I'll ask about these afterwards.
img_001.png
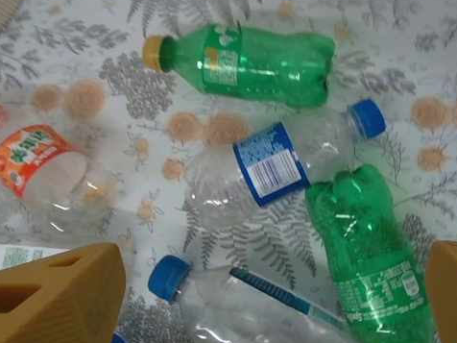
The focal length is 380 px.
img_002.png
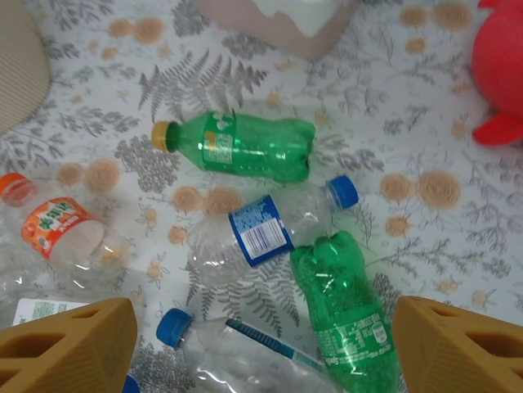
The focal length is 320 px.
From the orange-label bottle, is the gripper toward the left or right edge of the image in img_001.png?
right

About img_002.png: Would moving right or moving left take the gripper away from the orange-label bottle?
right

